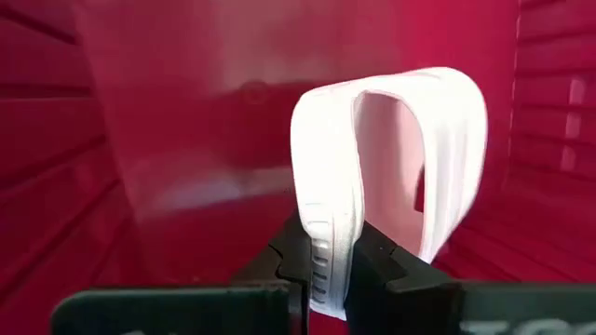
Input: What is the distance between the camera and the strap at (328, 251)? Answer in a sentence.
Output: Seen from the camera, the strap at (328, 251) lies at a depth of 8.3 cm.
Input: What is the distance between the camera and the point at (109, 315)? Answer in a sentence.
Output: Seen from the camera, the point at (109, 315) lies at a depth of 3.6 cm.
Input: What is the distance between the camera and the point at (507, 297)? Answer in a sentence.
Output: Seen from the camera, the point at (507, 297) lies at a depth of 3.6 cm.
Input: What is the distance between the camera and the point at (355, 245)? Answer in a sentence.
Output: Seen from the camera, the point at (355, 245) lies at a depth of 7.7 cm.
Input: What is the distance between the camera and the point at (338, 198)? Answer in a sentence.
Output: Seen from the camera, the point at (338, 198) lies at a depth of 8.3 cm.
